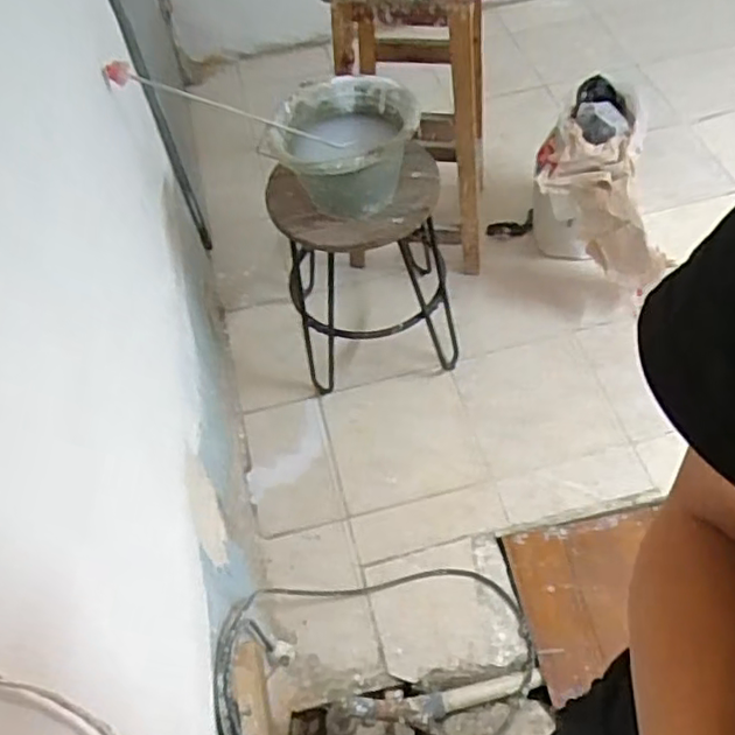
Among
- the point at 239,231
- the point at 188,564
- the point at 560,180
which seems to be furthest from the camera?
the point at 239,231

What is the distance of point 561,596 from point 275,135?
93.1 centimetres

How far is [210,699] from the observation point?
80.9 centimetres

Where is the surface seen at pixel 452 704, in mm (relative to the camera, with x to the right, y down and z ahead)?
(140, 557, 1199)

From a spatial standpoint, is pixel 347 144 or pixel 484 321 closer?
pixel 347 144

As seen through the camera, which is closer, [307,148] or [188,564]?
[188,564]

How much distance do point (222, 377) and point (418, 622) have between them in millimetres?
594

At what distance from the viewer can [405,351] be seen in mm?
1570

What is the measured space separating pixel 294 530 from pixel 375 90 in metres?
0.82

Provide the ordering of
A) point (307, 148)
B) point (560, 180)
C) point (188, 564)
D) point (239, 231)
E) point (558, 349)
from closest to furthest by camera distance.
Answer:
1. point (188, 564)
2. point (307, 148)
3. point (560, 180)
4. point (558, 349)
5. point (239, 231)

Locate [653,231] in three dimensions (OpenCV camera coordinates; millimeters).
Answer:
(719, -342, 1784)

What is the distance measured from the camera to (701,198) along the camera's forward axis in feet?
5.99

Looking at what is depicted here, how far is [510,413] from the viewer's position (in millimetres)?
1503

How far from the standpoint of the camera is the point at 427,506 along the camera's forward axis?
1402mm

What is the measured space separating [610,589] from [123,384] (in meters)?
0.89

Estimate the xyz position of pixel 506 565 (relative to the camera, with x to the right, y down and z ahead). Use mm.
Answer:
(256, 363, 1323)

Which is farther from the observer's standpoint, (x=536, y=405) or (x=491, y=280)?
(x=491, y=280)

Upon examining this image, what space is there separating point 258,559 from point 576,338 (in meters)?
0.83

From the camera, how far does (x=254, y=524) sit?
1.40 meters

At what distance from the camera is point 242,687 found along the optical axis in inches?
33.58

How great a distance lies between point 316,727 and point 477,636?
33.5 centimetres

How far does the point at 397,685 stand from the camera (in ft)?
3.97

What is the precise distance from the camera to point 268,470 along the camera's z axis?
4.763 feet
